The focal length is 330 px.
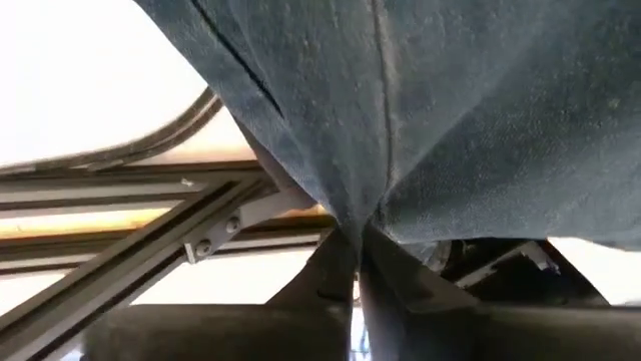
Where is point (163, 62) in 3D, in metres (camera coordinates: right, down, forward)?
(-0.079, -0.060, 0.162)

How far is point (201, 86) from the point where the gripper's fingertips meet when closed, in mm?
121

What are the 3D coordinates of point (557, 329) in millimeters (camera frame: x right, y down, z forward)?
(25, 16, 34)

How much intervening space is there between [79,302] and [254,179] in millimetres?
105

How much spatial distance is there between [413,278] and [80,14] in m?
0.175

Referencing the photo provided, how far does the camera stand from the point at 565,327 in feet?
0.111

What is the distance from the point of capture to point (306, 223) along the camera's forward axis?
239 millimetres

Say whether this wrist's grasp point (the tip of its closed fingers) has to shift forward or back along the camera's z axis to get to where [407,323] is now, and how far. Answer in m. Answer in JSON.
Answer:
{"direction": "back", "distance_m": 0.052}

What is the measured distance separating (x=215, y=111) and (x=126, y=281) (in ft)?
0.322

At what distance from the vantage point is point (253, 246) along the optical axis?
0.756 ft

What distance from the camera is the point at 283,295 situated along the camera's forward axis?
61 millimetres

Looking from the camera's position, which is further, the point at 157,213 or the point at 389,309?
the point at 157,213

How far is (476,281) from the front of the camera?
0.489 feet

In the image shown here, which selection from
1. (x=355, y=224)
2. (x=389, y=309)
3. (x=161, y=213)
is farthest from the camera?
(x=161, y=213)

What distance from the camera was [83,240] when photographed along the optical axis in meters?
0.207

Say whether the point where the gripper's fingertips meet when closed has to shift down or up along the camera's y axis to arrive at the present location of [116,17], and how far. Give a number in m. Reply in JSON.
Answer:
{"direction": "up", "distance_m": 0.093}

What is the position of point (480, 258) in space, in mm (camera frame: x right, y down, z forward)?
(85, 41, 173)

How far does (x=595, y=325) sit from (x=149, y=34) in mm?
183

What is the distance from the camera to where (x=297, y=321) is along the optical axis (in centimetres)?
3.4

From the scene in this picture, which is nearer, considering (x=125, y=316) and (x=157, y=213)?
(x=125, y=316)

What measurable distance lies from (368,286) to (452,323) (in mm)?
43

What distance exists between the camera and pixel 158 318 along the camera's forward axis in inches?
1.36

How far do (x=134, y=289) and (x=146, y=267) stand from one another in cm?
1.1

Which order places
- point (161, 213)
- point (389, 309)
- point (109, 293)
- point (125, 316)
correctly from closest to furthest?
point (125, 316), point (389, 309), point (109, 293), point (161, 213)

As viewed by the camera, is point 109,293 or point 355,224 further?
point 109,293

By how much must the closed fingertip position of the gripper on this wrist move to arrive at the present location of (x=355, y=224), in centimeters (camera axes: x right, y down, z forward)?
(0.0, -0.6, -1.0)

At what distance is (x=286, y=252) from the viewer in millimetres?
237
